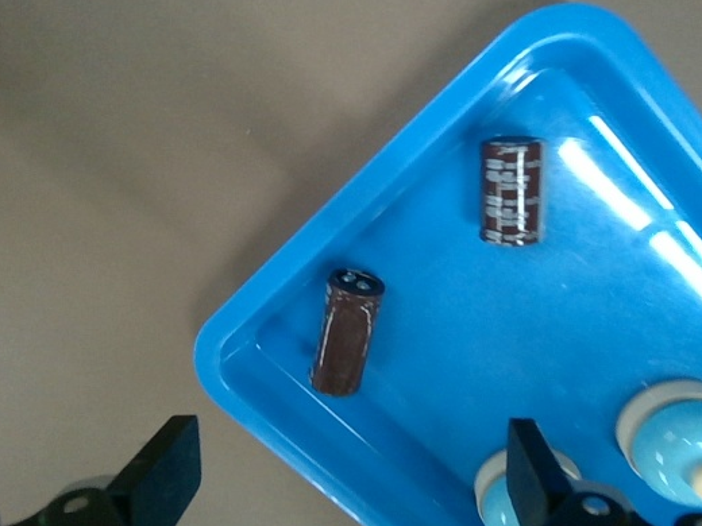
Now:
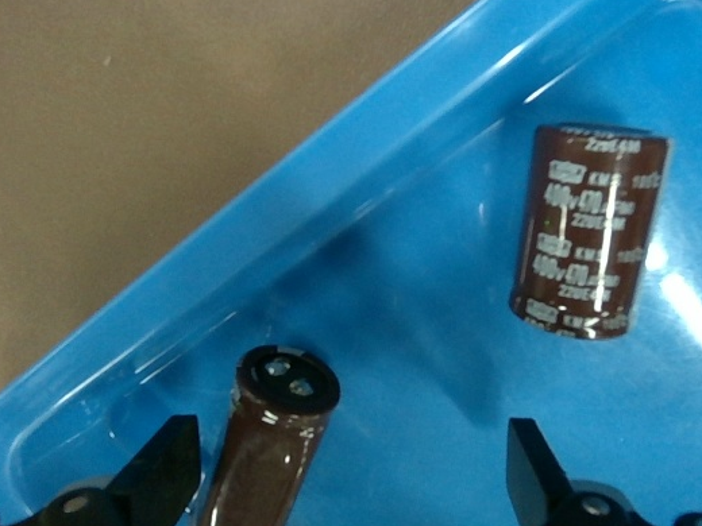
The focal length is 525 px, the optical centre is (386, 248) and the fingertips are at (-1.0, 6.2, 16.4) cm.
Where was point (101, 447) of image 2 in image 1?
[253, 354]
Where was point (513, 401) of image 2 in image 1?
[483, 283]
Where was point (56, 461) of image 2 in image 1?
[234, 361]
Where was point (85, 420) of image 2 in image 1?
[243, 340]
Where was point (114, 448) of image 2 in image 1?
[260, 354]
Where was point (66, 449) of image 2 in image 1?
[237, 355]
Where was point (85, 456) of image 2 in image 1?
[247, 359]
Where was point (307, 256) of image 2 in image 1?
[372, 220]
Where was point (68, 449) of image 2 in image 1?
[237, 355]
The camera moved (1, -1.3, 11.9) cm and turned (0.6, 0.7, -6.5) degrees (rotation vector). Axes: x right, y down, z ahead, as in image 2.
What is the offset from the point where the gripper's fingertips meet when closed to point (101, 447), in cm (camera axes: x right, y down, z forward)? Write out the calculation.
Match in image 1: (253, 354)
Lens distortion: small
Without the rotation = (253, 354) rotated by (-0.6, -0.7, 6.5) degrees = (234, 344)
Shift in x = 234 - 101 = 133 px
Pixels from centre = 234 - 386 = -152 px
Depth = (focal length · move right - pixels from centre · move ahead) / shift = (525 · 1 - (-152) · 11.9) / 133 = (525 - (-1808.8)) / 133 = 2333.8 / 133 = 17.5 cm
Right of the camera = (x - centre x) · depth / focal length = (101 - 386) · 17.5 / 525 = -9.5 cm
Down from the camera = (y - centre y) · depth / focal length = (447 - 248) · 17.5 / 525 = 6.6 cm
Offset = (right, down, depth) - fingertips = (-9.5, 6.6, 17.5) - (-1.0, 6.2, 16.4) = (-8.5, 0.4, 1.1) cm
Between the fingers? no
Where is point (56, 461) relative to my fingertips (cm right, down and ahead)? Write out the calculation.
Match in image 1: (234, 361)
Lens distortion: small
Without the rotation = (234, 361) rotated by (-0.6, -0.7, 6.5) degrees = (214, 349)
Shift in x = 214 - 56 = 158 px
Pixels from centre = 214 - 386 = -172 px
Depth = (focal length · move right - pixels from centre · move ahead) / shift = (525 · 1 - (-172) · 11.9) / 158 = (525 - (-2046.8)) / 158 = 2571.8 / 158 = 16.3 cm
Right of the camera ≈ -10.4 cm
Down from the camera ≈ 6.7 cm
Offset = (right, down, depth) - fingertips = (-10.4, 6.7, 16.3) - (-1.0, 6.2, 16.4) = (-9.4, 0.5, -0.1) cm
Between the fingers? no
